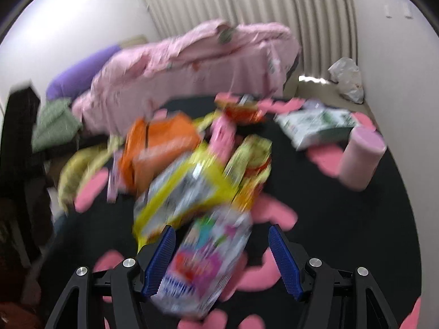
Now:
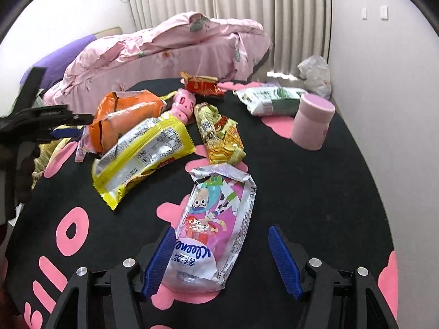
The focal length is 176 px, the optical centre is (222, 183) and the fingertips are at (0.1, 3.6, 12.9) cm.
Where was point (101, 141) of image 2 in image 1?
[134, 181]
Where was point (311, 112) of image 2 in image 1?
[361, 153]
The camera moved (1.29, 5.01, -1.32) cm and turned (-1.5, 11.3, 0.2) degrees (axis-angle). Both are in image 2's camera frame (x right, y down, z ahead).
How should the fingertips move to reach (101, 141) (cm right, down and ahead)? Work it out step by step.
In image 1: (134, 181)
Lens distortion: too large to triangulate
Depth ≈ 18.3 cm
Right of the camera ≈ -15.6 cm
Down from the camera ≈ -5.5 cm
From the fingertips = (right, down, depth) − fingertips = (-15.6, -5.5, 18.3) − (0.1, 3.6, 12.9) = (-15.7, -9.1, 5.4) cm
Between the fingers? no
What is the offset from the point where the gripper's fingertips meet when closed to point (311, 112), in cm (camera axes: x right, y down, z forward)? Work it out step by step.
In image 1: (361, 153)
Lens distortion: too large to triangulate
Depth ≈ 18.2 cm
Right of the camera ≈ 10.9 cm
Down from the camera ≈ -8.8 cm
From the fingertips = (right, down, depth) − fingertips = (10.9, -8.8, 18.2) − (0.1, 3.6, 12.9) = (10.8, -12.4, 5.3) cm
Between the fingers? no
